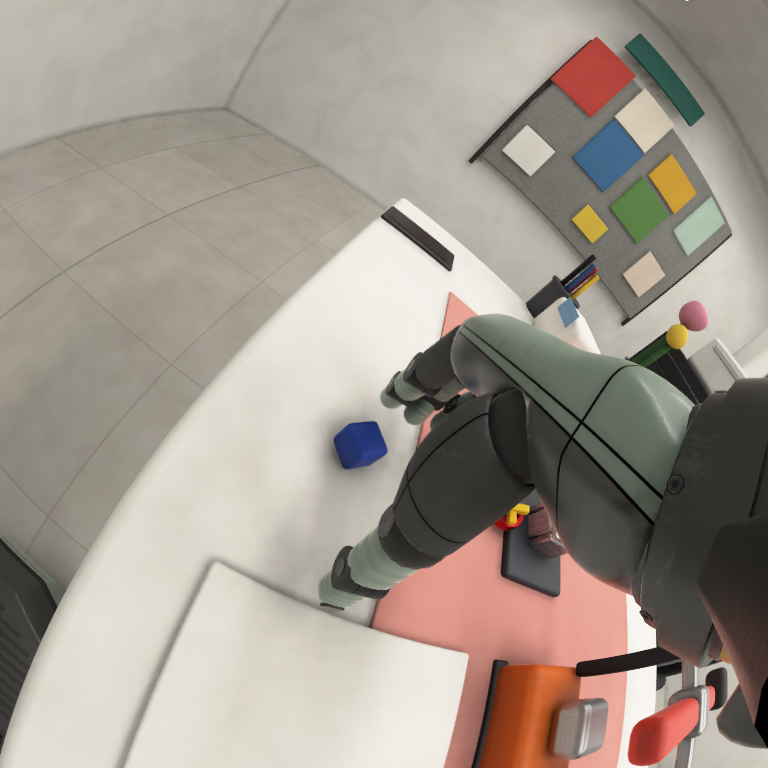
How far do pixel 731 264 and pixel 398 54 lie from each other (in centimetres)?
353.8

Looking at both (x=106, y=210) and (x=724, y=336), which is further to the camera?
(x=724, y=336)

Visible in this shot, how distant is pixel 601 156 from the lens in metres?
1.847

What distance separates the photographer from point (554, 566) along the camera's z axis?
11.19 inches

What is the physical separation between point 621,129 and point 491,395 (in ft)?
9.949

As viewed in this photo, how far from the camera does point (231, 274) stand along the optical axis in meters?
1.299

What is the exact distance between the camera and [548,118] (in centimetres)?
180.9

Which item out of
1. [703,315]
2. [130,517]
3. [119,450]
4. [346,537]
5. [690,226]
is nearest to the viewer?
[130,517]

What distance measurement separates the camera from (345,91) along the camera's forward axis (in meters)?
2.080

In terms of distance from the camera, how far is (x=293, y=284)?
149.6 centimetres

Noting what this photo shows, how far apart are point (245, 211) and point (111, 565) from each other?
1.895 meters

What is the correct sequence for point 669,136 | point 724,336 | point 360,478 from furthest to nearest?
point 724,336 → point 669,136 → point 360,478

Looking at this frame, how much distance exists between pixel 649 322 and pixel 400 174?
2743mm

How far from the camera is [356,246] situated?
0.413 meters

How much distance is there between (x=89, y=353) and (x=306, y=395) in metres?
0.997

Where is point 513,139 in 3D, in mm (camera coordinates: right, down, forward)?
(966, -1824, 1987)

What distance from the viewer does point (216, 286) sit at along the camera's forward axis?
3.995 feet

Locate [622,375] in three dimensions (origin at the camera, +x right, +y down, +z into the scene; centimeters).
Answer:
(5.4, -0.2, 6.5)

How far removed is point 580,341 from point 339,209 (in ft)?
7.128

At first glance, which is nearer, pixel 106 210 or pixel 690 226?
pixel 106 210

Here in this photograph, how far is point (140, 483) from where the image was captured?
0.145m

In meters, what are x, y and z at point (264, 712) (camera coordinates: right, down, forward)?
(-0.058, 0.160, 0.105)

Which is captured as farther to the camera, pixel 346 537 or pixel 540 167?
pixel 540 167
